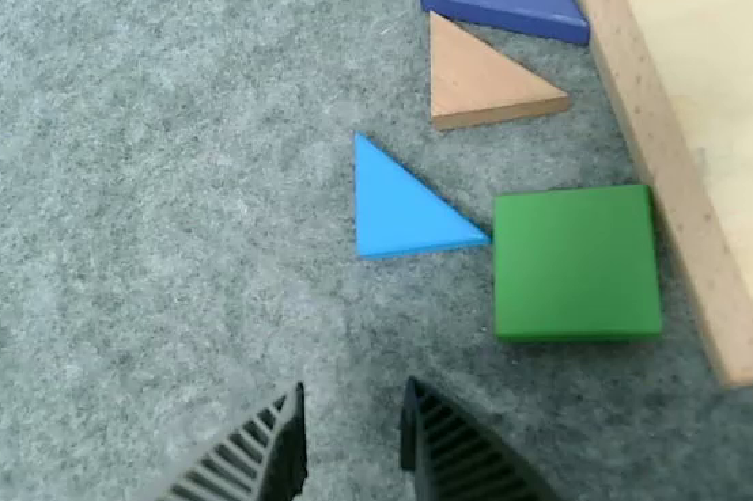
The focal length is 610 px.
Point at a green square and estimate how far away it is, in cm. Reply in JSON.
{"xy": [575, 249], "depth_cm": 12.9}
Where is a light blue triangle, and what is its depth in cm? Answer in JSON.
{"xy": [403, 219], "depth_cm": 14.4}
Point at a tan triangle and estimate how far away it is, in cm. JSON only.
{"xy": [477, 86], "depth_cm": 14.8}
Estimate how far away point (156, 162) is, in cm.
17.0
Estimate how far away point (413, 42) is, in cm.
15.8
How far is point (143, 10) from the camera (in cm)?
18.4
